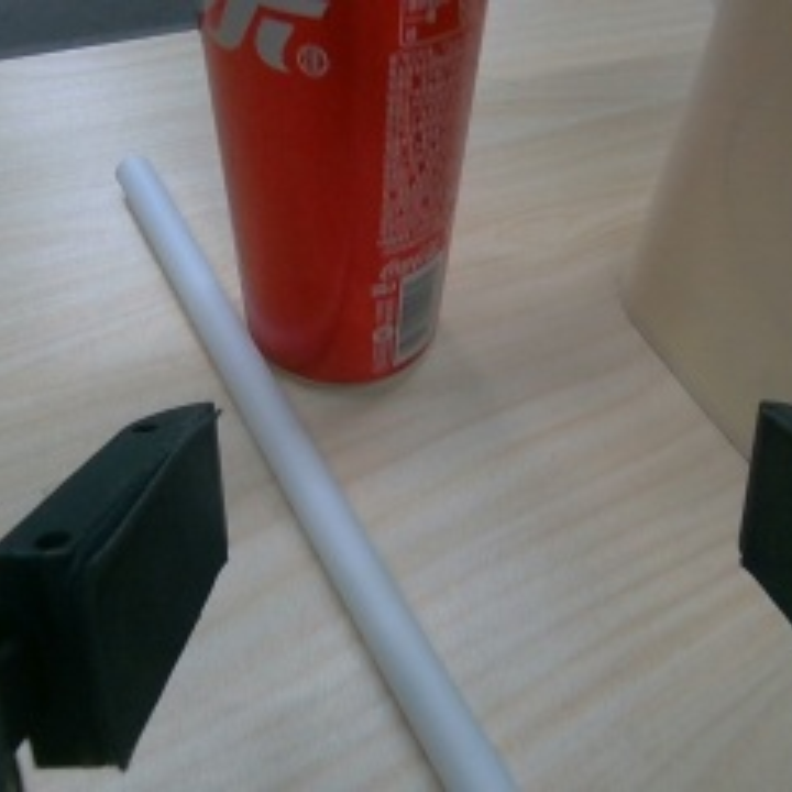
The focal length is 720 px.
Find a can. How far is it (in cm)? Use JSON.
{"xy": [341, 74], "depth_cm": 13.5}
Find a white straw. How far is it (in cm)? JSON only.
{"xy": [463, 757], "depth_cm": 14.8}
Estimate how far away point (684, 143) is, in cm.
18.8
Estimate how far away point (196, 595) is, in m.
0.09
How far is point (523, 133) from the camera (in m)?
0.29
